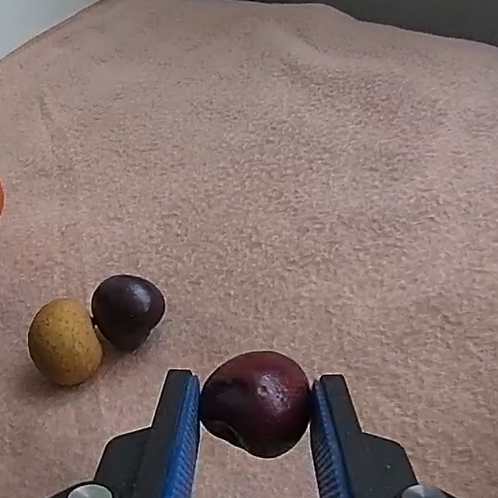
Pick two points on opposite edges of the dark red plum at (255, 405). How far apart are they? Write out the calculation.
True size ≈ 2.2 cm
Opposite edges: (235, 446), (281, 354)
Apparent size = sqrt((281 - 235)^2 + (446 - 354)^2) = 103 px
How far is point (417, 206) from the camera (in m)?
0.206
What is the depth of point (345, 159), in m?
0.232
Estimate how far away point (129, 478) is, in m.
0.085
